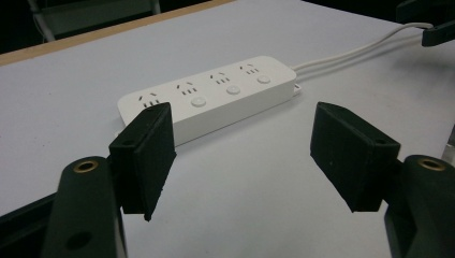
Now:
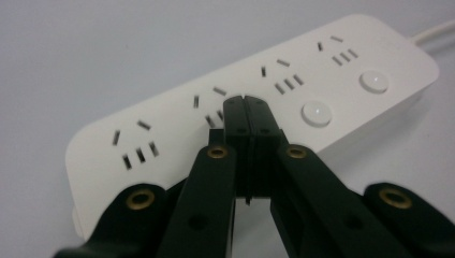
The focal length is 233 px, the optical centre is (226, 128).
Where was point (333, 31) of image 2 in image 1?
[248, 62]
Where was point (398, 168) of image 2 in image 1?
[282, 121]
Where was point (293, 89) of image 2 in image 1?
[224, 82]
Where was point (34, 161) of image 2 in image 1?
[93, 121]
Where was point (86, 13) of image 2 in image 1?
[119, 61]
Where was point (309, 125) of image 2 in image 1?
[229, 93]
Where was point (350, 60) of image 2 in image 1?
[254, 72]
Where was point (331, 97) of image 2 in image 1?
[241, 84]
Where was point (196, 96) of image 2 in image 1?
[178, 85]
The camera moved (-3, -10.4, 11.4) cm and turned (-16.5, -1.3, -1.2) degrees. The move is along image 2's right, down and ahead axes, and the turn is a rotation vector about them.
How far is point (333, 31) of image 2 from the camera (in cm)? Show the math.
Same point in image 1: (248, 62)
Lens distortion: small
Corrected for the turn = (248, 62) rotated by (16.5, 1.3, 1.2) degrees = (259, -19)
Parallax in x = 259 − 333 = -74 px
Pixels from centre = 259 − 226 = 33 px
Depth = (focal length × move right − pixels from centre × move ahead) / parallax = (233 × (-3) − 33 × 11.4) / (-74) = (-699 − 376.2) / (-74) = -1075.2 / (-74) = 14.5 cm
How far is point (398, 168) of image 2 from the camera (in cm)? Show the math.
Same point in image 1: (282, 121)
Lens distortion: small
Corrected for the turn = (282, 121) rotated by (16.5, 1.3, 1.2) degrees = (292, 52)
Parallax in y = 52 − 168 = -116 px
Pixels from centre = 52 − 128 = -76 px
Depth = (focal length × move down − pixels from centre × move ahead) / parallax = (233 × (-10.4) − (-76) × 11.4) / (-116) = (-2423.2 − (-866.4)) / (-116) = -1556.8 / (-116) = 13.4 cm
